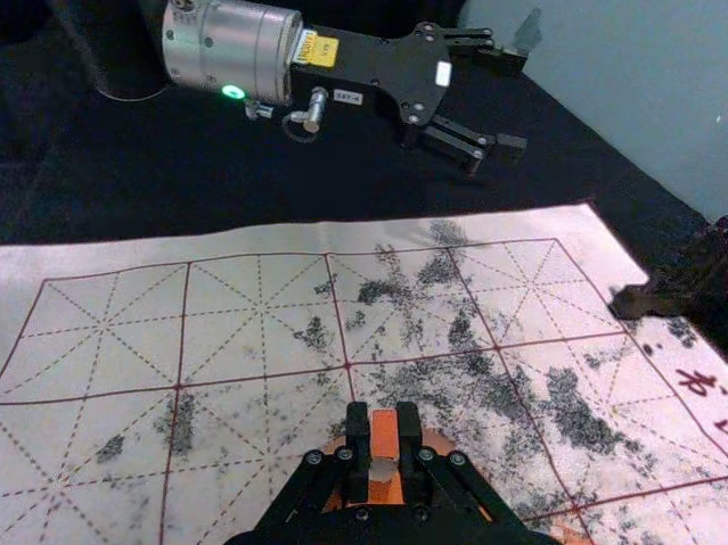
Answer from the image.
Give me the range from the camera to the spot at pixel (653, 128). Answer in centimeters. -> Around 46.1 centimeters.
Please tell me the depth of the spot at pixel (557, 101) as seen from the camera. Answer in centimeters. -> It's 59.1 centimeters away.
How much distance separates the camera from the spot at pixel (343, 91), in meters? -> It's 0.271 meters away.
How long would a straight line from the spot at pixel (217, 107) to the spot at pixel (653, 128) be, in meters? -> Around 0.467 meters, point to point.
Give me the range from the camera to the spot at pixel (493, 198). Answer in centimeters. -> I'd estimate 41.4 centimeters.
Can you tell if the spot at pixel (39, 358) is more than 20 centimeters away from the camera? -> Yes
